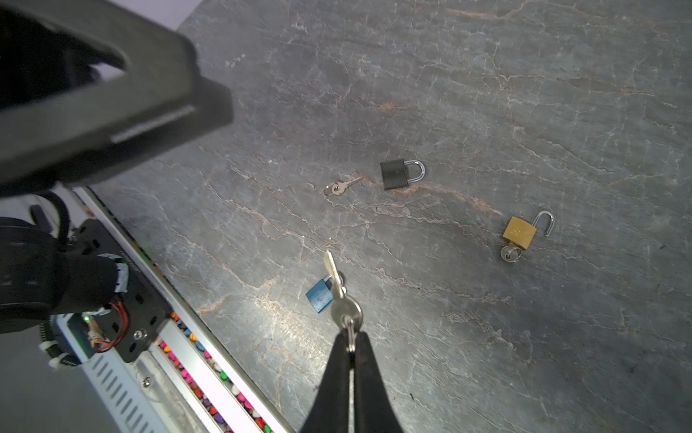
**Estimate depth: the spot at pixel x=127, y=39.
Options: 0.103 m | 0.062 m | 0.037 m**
0.062 m

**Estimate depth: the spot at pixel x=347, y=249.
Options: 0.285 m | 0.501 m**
0.285 m

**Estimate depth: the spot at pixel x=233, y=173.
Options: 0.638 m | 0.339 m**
0.339 m

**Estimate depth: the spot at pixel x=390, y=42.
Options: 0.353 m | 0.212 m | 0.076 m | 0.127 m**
0.353 m

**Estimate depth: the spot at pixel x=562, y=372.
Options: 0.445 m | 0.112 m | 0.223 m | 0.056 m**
0.223 m

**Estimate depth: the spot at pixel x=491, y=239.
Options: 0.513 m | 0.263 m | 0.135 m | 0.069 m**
0.263 m

